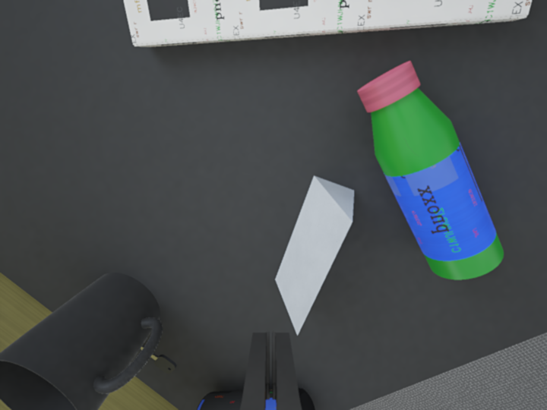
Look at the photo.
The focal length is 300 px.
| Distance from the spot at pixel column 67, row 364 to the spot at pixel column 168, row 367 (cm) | 16.2 |
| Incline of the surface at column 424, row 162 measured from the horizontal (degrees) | 2 |
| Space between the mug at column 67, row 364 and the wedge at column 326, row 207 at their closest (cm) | 12.2 |
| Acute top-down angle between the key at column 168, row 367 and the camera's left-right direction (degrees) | 38 |
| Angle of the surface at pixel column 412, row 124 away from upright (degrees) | 69 |
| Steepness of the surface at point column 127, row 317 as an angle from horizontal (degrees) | 87 |
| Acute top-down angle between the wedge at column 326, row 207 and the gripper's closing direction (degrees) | 74 |
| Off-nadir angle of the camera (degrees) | 29 |
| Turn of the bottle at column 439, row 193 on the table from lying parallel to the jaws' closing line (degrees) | 58 |
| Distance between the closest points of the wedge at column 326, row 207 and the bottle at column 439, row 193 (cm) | 2.5 |
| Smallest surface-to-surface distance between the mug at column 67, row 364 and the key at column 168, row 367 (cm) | 2.7 |
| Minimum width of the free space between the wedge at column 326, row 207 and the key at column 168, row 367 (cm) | 20.0 |
